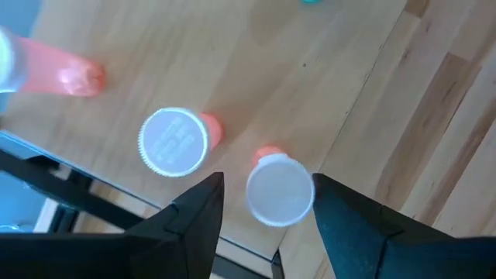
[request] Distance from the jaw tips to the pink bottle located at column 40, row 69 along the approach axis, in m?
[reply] 0.018 m
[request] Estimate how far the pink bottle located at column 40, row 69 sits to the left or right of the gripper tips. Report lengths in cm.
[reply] left by 10.3 cm
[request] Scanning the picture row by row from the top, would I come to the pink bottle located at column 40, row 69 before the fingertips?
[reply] yes
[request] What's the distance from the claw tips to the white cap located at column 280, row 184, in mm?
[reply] 15 mm
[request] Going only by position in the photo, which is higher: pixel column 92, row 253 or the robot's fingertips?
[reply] the robot's fingertips
